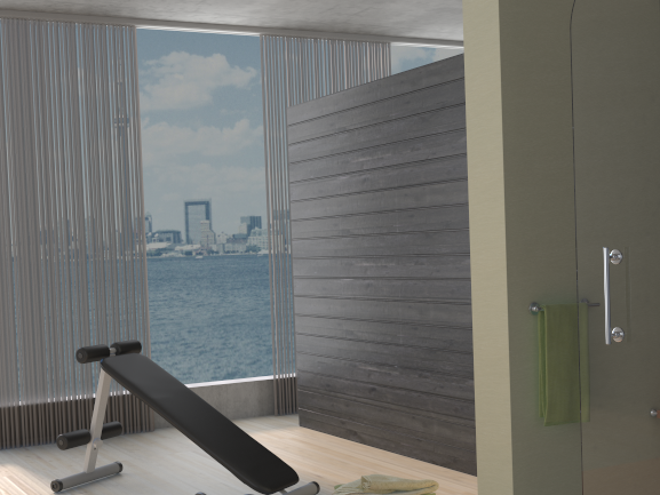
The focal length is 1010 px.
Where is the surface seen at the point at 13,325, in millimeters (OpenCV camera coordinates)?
(-2011, 492, 6317)

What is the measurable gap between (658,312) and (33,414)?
4.47 meters

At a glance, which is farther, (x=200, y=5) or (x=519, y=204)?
(x=200, y=5)

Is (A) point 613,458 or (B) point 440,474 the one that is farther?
(B) point 440,474

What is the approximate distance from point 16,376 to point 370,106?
279cm

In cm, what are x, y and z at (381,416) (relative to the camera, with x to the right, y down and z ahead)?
(30, 99, 593)

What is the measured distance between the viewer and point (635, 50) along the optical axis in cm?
311

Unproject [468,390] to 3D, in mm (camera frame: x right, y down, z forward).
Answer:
(707, 734, 5222)

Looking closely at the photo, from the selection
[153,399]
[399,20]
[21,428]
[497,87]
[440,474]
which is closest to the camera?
[497,87]

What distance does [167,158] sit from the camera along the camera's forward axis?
118 feet

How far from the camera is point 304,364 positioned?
6.72 metres

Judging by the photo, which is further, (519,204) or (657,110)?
(519,204)

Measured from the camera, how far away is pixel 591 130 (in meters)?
3.27

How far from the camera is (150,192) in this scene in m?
36.0

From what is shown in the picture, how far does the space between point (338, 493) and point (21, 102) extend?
3.48 m

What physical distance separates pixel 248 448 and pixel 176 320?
31.6 metres

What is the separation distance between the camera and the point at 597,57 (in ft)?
10.6

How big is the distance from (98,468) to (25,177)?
2.08m

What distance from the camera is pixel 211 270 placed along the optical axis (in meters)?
36.0

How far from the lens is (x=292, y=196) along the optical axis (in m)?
6.79

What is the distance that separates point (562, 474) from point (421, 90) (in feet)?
8.12

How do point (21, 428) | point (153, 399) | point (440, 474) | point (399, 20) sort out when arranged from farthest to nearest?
point (399, 20) → point (21, 428) → point (440, 474) → point (153, 399)

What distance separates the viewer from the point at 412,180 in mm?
5595
